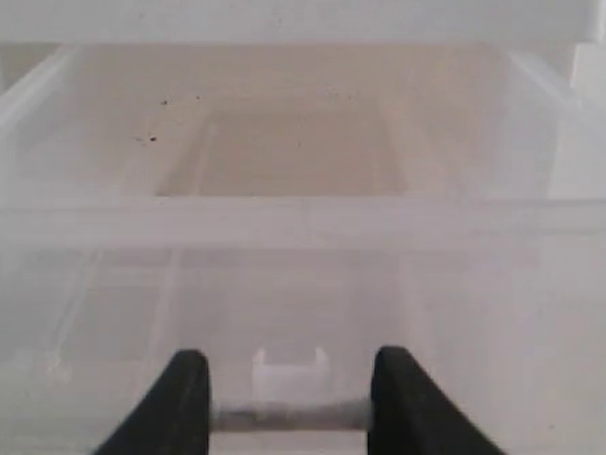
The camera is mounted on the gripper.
### What's the camera's distance to point (27, 60)? Tell me briefly.
Approximately 19.7 cm.

### Find the distance between point (495, 2) and the camera. Tell me briefly.
Estimated at 18.1 cm.

### Estimate the camera's range to point (601, 22). Tell me briefly.
That's 18.3 cm.

